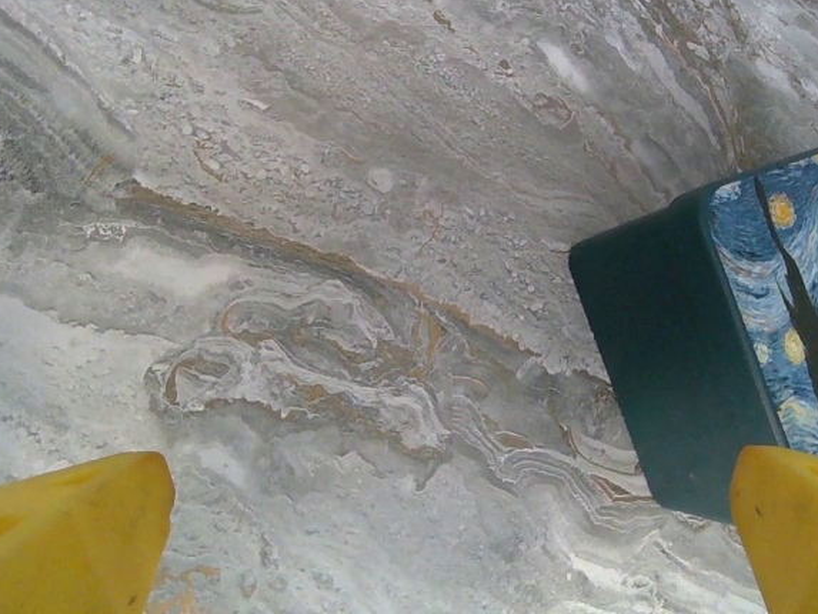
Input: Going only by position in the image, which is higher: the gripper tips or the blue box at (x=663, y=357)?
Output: The blue box at (x=663, y=357).
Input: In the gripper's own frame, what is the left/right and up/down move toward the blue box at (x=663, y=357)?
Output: Right by 3.2 in / down by 1.9 in.
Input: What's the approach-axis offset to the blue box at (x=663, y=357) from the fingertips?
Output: 4.2 in.
